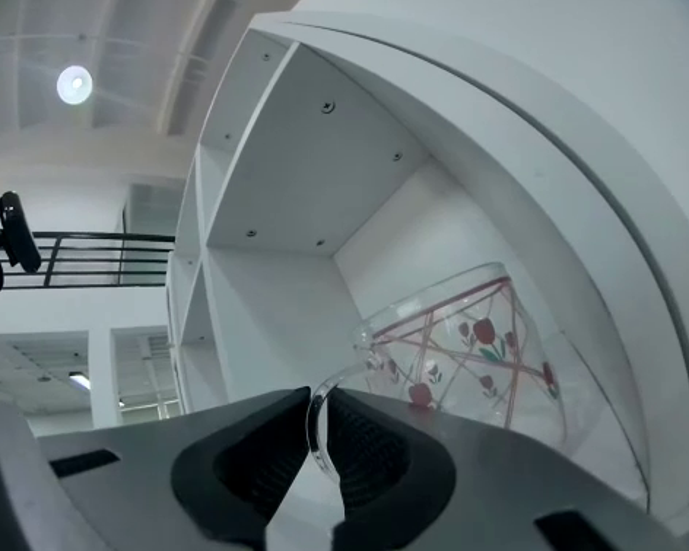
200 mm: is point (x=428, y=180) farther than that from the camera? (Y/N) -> Y
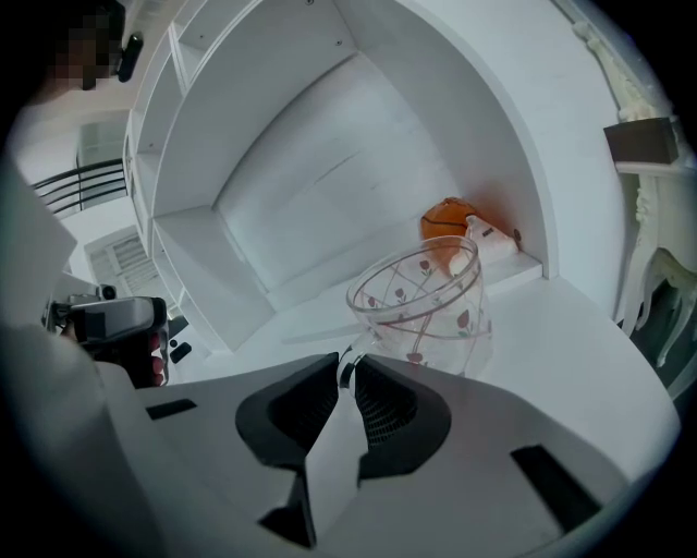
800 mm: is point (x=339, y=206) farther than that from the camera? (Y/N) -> N
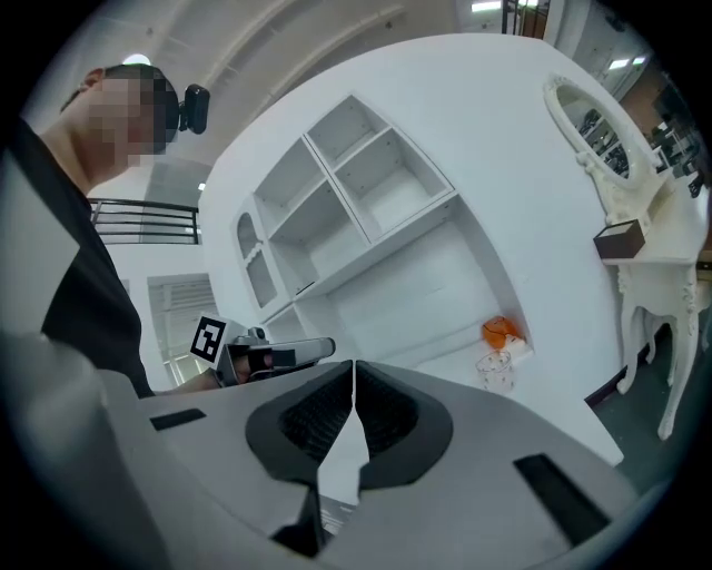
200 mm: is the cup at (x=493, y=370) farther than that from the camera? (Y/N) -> Y
